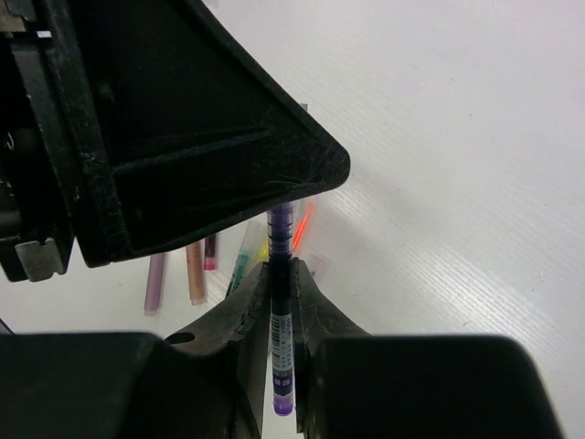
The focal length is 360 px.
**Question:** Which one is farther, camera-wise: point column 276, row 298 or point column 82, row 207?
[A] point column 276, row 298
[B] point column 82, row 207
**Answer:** A

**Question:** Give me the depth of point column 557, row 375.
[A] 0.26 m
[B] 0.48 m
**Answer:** A

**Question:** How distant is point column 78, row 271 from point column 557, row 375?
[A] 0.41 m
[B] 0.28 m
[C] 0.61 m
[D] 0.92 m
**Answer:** A

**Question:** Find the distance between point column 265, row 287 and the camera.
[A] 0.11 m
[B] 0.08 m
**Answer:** A

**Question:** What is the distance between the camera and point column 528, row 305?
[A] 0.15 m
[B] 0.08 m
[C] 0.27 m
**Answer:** C

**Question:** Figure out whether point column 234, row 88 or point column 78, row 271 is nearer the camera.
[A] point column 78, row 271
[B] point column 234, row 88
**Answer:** B

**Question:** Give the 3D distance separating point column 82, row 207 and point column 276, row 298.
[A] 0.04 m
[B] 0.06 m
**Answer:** B

